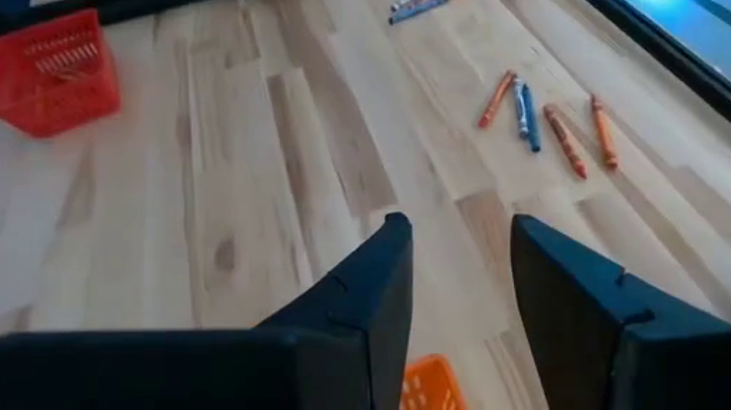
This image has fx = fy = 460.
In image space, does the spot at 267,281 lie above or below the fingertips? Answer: below
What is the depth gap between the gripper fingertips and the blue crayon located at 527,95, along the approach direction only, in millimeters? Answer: 365 millimeters
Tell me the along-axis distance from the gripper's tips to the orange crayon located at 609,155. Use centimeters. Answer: 29.2 centimeters
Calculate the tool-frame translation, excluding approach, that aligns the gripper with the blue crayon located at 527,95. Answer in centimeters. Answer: right 9.3 centimeters and down 5.4 centimeters
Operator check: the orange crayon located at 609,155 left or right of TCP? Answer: right
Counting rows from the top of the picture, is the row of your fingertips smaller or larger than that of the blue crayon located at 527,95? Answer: larger
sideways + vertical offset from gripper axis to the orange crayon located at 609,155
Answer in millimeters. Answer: right 155 millimeters and down 91 millimeters
